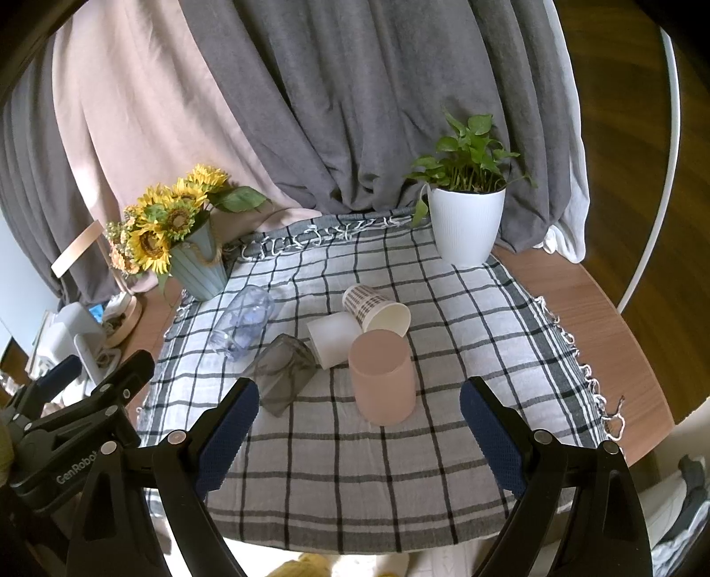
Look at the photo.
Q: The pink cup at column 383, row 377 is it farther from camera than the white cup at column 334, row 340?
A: no
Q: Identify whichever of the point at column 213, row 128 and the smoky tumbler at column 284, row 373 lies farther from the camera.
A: point at column 213, row 128
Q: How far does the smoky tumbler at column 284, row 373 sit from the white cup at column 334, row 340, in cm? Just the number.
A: 9.5
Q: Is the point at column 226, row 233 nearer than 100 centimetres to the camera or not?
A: yes
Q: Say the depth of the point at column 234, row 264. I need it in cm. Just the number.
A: 61.0
